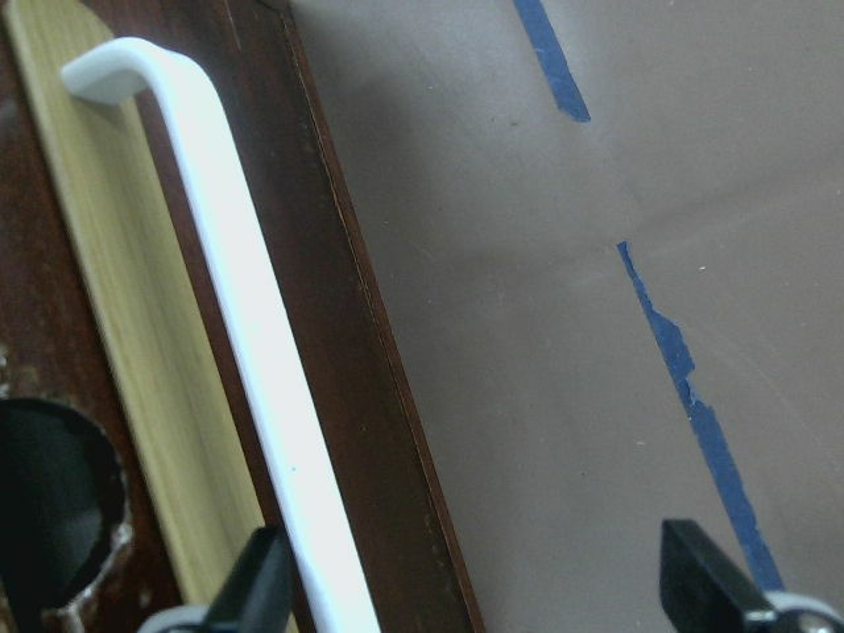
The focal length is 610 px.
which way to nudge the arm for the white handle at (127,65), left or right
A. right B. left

B

